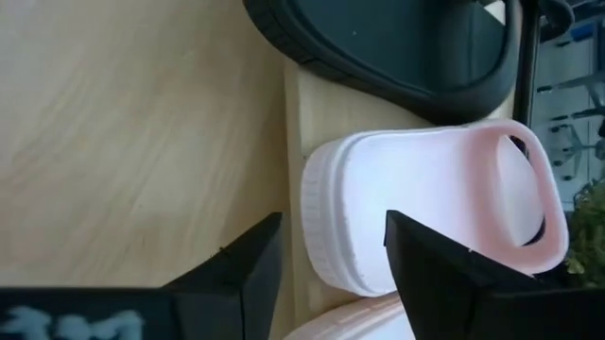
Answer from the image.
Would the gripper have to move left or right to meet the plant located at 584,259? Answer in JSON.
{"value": "right"}
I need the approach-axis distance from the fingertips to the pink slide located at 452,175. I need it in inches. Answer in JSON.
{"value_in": 3.3}
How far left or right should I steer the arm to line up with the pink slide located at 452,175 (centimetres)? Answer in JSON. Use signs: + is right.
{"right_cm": 8.3}
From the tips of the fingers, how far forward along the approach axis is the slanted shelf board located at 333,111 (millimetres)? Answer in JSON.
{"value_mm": 68}
